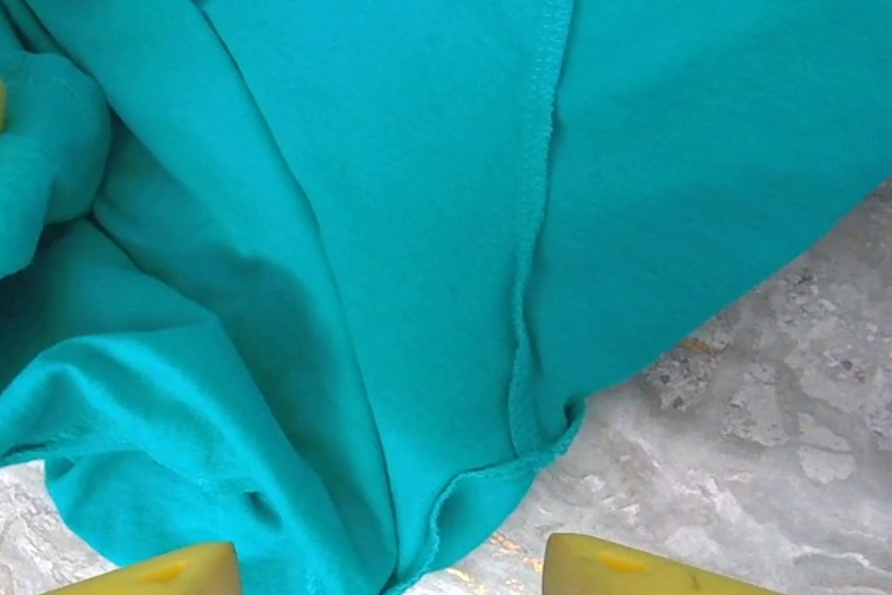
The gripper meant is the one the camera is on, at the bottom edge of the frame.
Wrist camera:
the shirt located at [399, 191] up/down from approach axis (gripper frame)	3.5 centimeters up
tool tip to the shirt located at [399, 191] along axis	9.8 centimeters
